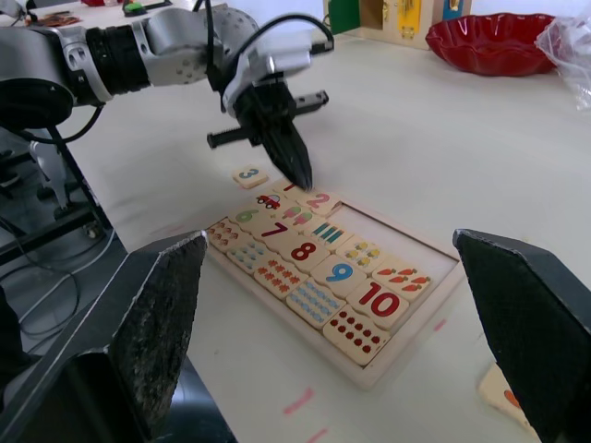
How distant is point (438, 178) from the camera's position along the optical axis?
34.3cm

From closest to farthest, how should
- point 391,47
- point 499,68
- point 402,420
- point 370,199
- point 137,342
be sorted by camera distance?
1. point 137,342
2. point 402,420
3. point 370,199
4. point 499,68
5. point 391,47

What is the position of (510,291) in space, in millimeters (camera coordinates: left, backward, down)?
(-45, -75, 15)

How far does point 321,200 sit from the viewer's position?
1.088 ft

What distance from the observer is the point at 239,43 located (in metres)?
0.337

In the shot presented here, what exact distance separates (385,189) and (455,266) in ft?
0.349

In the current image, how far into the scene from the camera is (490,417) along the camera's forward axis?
0.180m

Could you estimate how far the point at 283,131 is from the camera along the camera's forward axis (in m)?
0.345

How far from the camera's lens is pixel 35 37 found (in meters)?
0.304

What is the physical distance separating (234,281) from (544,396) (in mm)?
226

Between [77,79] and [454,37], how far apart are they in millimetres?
595

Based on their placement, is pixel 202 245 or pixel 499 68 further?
pixel 499 68

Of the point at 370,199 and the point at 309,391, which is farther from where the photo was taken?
the point at 370,199

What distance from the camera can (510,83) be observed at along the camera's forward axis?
1.631 ft

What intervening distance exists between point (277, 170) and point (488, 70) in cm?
36.1

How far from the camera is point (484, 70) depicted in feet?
1.686

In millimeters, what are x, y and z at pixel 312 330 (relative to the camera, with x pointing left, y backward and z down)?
(-11, -229, 70)

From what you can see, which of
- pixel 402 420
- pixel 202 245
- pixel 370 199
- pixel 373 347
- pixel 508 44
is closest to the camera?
pixel 202 245

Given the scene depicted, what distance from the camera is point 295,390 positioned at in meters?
0.203

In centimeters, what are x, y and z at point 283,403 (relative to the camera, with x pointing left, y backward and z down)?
(0.7, -19.8, 10.2)

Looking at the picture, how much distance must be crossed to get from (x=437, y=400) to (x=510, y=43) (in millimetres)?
640

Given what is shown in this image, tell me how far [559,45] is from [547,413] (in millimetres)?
579

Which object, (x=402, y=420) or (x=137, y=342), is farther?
(x=402, y=420)
